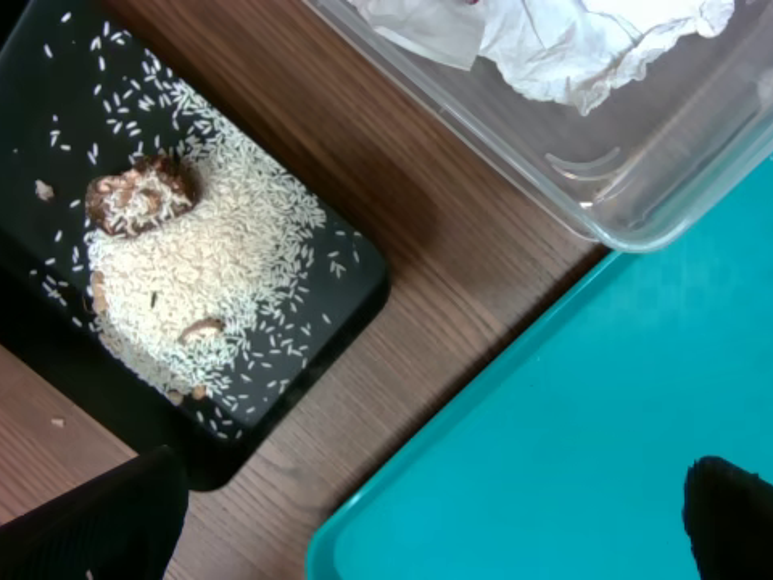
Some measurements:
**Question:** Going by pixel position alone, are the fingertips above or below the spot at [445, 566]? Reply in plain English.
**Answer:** In the picture, the fingertips are above the spot at [445, 566].

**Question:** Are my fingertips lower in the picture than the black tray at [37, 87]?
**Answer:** Yes.

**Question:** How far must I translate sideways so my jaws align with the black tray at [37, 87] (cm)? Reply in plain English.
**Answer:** Probably 23.3 cm to the left.

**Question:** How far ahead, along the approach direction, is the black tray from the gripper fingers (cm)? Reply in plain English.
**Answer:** The black tray: 25.2 cm.

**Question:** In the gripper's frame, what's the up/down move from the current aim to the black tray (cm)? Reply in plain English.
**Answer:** Estimate: 4.6 cm up.

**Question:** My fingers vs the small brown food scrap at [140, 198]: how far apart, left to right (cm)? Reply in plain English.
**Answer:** My estimate is 16.1 cm to the left.

